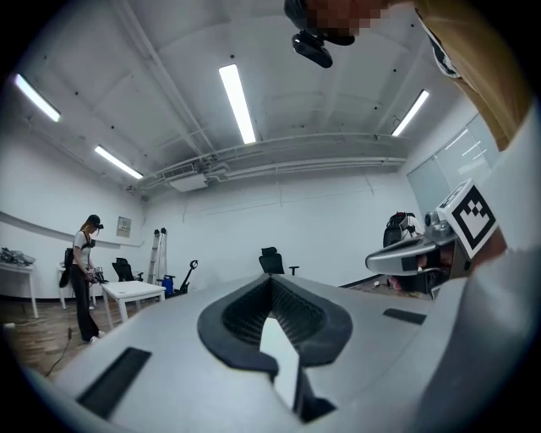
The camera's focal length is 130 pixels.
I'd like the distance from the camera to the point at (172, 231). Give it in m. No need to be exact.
3.00 meters

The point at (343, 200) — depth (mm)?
2909 millimeters

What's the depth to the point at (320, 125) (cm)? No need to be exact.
264 centimeters

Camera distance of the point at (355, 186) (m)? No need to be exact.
3.00 meters

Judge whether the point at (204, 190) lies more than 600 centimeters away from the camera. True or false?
false

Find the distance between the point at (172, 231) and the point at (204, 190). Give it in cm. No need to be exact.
144 centimeters

